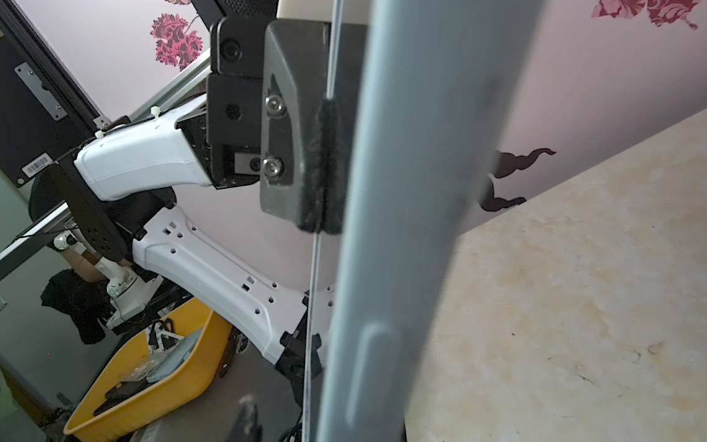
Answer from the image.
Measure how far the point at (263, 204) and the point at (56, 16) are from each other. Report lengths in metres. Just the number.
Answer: 0.697
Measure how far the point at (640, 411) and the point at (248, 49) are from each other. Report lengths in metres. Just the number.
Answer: 0.408
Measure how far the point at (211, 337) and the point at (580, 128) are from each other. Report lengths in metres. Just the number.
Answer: 0.708
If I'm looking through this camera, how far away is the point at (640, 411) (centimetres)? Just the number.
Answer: 38.1
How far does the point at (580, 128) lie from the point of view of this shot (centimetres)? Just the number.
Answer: 69.3
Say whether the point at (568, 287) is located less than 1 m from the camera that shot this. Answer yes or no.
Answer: yes
